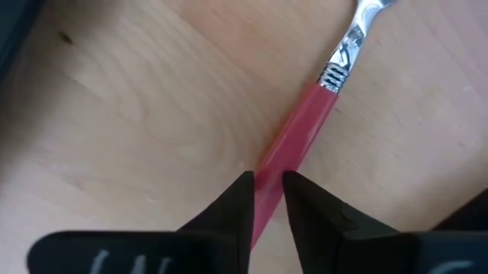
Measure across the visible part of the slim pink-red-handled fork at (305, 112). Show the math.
Actual size ≈ 1.2 cm
Edge pixels: (296, 107), (323, 122)
Apparent size = √((323 - 296)² + (122 - 107)²) = 31 px
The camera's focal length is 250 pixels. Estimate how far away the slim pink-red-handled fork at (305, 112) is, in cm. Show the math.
Distance from the camera = focal length · actual size / apparent size = 250 · 1.2 / 31 = 9.7 cm
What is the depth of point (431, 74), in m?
0.095
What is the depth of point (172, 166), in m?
0.108
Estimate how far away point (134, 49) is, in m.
0.090
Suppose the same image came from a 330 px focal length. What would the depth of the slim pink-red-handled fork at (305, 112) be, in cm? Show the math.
Distance from the camera = focal length · actual size / apparent size = 330 · 1.2 / 31 = 12.8 cm
